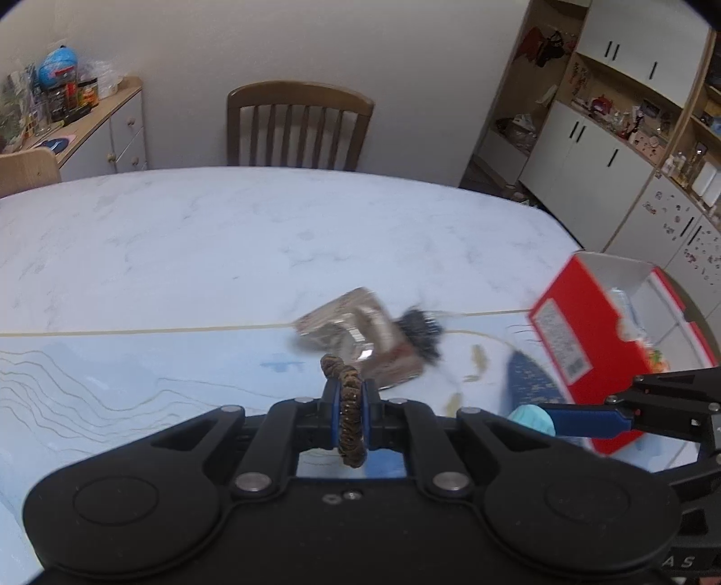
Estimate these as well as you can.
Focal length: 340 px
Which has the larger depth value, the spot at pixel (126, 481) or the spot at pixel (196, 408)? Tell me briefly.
Probably the spot at pixel (196, 408).
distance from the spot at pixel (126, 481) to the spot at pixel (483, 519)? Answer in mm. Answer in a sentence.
The distance is about 70mm.
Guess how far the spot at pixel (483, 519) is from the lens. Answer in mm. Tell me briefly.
Depth: 48mm.
